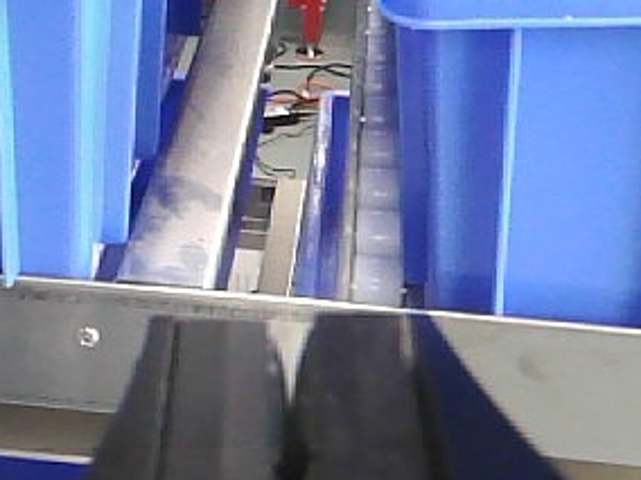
nearer of the spot at (x=267, y=21) and the spot at (x=587, y=352):
The spot at (x=587, y=352)
distance from camera to the spot at (x=57, y=354):
44.0 cm
the spot at (x=235, y=305) depth from viewpoint:
42.8 cm
the spot at (x=177, y=269) z-depth:
43.4 cm
range to the spot at (x=125, y=343):
43.6 cm
